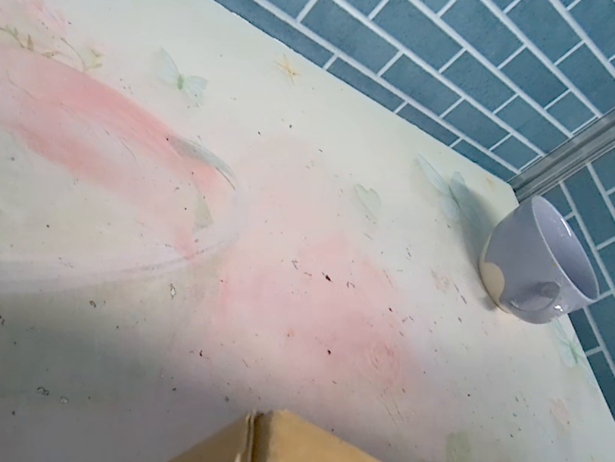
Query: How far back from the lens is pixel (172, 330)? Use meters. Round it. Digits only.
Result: 0.26
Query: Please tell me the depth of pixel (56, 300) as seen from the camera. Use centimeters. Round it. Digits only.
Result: 23
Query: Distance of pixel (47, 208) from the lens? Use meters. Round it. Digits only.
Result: 0.25
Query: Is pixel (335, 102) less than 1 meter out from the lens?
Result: Yes.
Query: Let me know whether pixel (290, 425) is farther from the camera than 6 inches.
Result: No.
